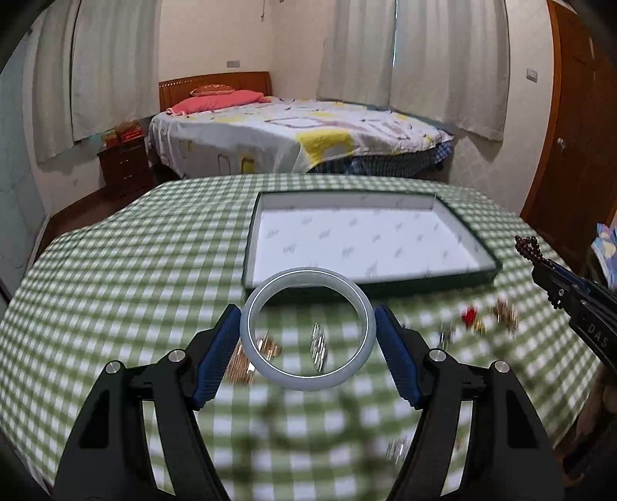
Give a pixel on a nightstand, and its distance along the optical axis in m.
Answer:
(123, 170), 1.488 m

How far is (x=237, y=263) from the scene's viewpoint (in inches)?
11.30

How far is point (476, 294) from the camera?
0.823 ft

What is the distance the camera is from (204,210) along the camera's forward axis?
0.393 metres

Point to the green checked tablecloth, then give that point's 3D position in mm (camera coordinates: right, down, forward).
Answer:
[116,270], at (-280, 32, 260)

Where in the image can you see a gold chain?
(239, 366)

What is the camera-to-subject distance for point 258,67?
221.5cm

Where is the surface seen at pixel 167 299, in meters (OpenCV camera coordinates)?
(-0.162, 0.058, 0.233)

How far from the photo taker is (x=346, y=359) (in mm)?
192

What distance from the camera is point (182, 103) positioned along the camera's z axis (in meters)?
1.654

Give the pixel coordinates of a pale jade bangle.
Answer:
(251, 339)

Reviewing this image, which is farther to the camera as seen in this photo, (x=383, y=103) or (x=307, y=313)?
(x=383, y=103)

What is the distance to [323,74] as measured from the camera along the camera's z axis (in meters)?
1.795

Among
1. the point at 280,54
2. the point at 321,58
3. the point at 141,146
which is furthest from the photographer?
the point at 280,54

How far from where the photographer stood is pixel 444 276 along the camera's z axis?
0.756 ft

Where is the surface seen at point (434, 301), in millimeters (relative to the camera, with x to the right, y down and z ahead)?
(145, 62, 244)

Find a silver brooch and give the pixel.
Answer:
(318, 345)

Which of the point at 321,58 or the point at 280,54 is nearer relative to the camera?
the point at 321,58

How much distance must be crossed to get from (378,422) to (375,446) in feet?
0.072

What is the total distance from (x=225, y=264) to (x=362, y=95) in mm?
1959

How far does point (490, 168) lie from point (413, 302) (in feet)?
5.545

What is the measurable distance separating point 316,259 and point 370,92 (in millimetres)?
1876

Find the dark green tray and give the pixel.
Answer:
(255,247)
